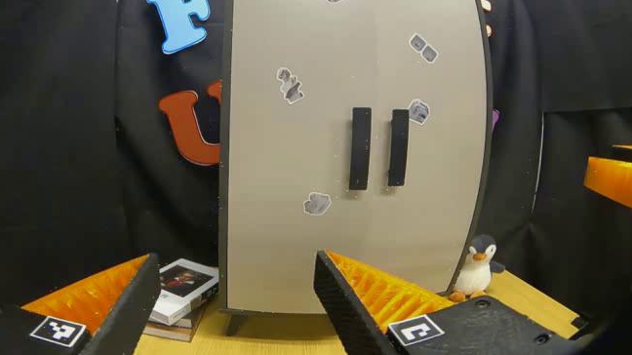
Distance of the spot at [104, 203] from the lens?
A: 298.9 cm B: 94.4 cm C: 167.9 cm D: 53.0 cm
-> B: 94.4 cm
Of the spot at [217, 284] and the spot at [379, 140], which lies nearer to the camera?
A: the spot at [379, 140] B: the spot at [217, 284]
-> A: the spot at [379, 140]
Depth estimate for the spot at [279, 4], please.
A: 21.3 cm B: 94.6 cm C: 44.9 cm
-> C: 44.9 cm
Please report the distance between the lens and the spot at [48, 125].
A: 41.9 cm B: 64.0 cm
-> B: 64.0 cm
